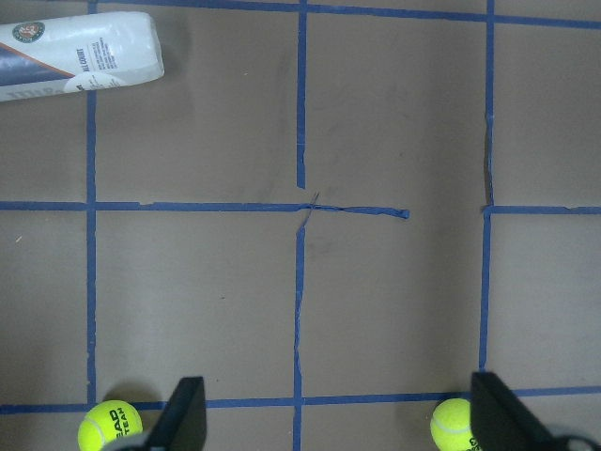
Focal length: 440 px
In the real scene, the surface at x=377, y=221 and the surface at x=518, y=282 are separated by 0.202 meters, point to point.
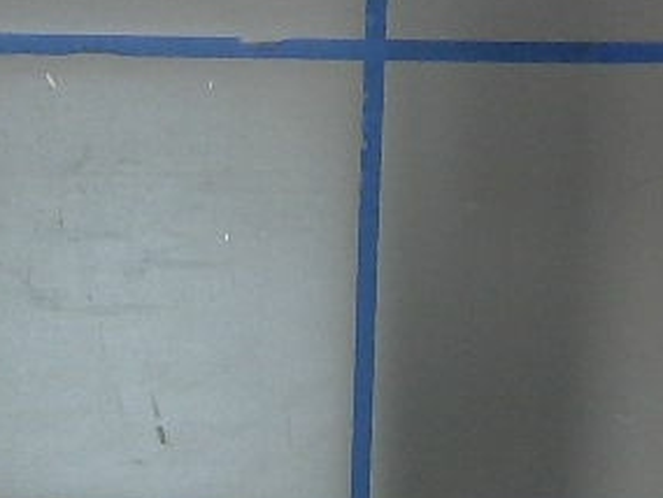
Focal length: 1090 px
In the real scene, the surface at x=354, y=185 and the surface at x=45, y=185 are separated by 0.151 meters, point to point.
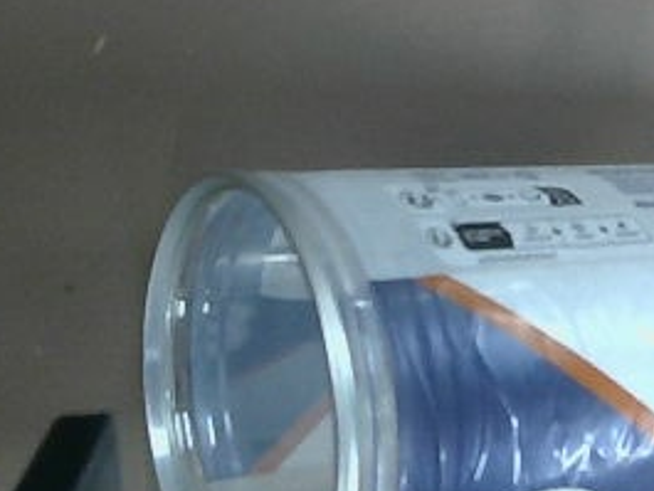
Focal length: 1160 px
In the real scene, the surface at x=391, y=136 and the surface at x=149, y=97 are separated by 0.053 meters, point to point.
